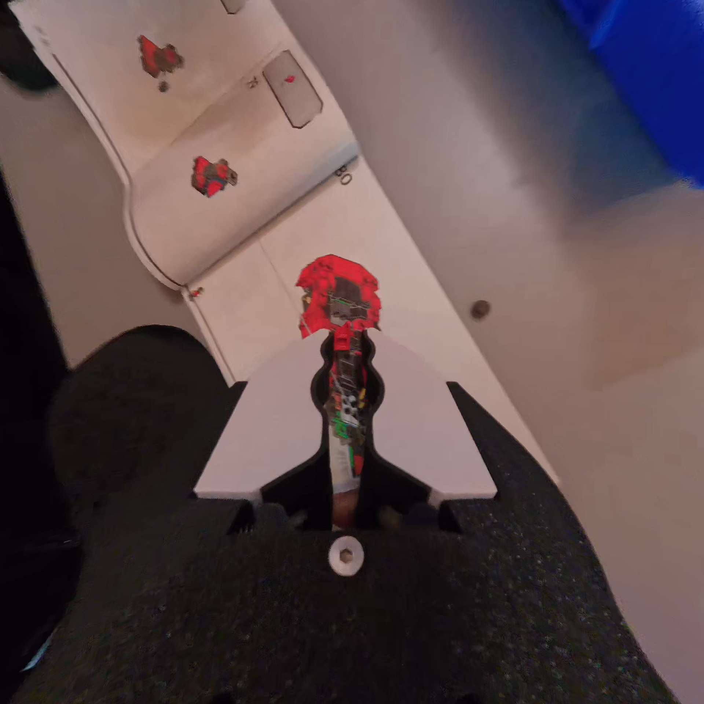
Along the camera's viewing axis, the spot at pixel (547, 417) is 13.3 cm out.
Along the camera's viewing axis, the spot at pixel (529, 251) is 13.3 cm out.
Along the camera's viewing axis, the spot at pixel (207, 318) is 17.2 cm out.
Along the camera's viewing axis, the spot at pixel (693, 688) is 12.2 cm out.
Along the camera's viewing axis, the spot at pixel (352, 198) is 15.1 cm out.
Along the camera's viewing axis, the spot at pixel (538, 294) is 13.3 cm out.
